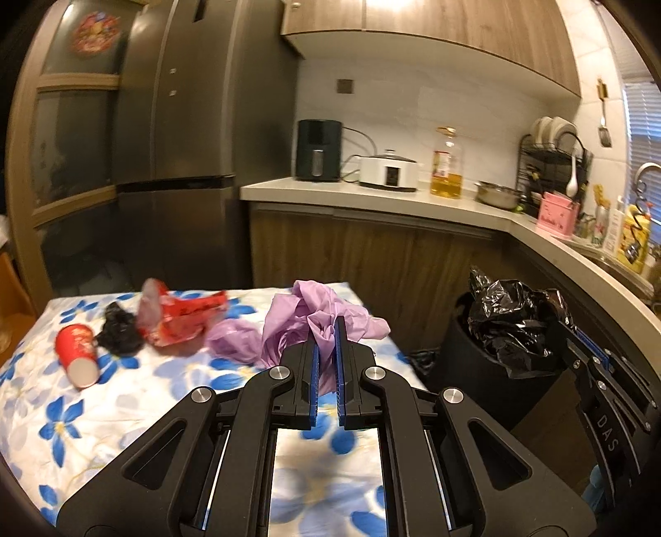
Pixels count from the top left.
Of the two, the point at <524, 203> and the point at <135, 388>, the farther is the point at <524, 203>.
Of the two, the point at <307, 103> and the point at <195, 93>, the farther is the point at <307, 103>.
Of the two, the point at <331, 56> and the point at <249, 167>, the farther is the point at <331, 56>.
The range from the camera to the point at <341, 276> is 0.933 m.
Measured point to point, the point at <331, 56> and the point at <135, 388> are 1.558 m apart.
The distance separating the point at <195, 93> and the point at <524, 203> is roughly 1.597 m.
